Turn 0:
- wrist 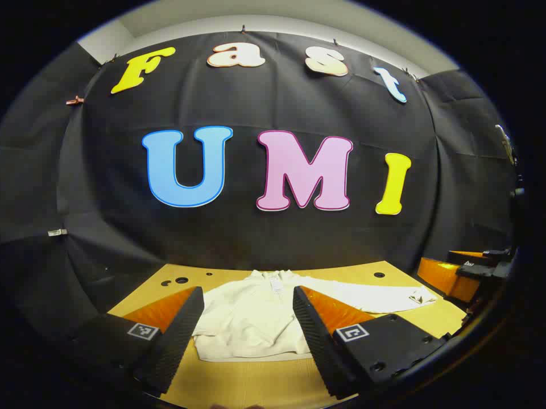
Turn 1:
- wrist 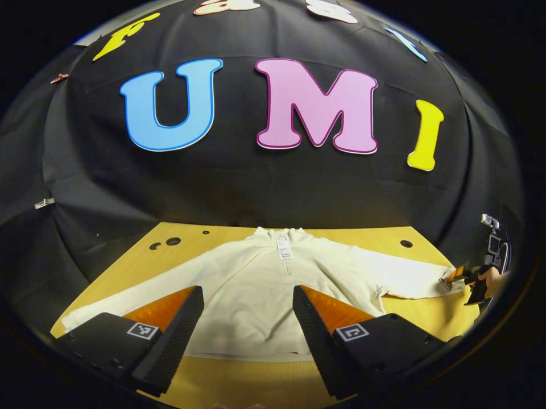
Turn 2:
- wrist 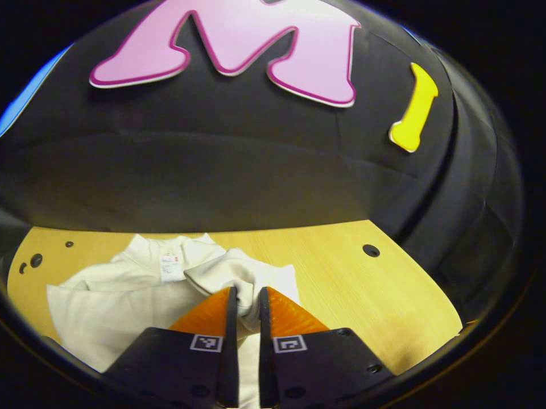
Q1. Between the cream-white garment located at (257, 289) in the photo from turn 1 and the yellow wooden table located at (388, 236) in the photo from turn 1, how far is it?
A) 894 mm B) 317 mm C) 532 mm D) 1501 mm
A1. C

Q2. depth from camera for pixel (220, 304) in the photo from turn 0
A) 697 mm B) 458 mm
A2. B

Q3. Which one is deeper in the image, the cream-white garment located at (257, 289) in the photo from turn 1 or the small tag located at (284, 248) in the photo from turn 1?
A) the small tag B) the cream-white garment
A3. A

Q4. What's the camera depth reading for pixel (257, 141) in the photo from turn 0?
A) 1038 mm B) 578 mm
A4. B

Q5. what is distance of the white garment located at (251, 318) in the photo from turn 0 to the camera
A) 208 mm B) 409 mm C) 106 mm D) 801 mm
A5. B

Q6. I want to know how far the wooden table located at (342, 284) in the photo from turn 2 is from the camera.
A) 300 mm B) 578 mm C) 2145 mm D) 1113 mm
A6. A

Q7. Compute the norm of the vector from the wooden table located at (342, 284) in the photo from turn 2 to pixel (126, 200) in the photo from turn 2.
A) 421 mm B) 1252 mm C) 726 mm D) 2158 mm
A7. A

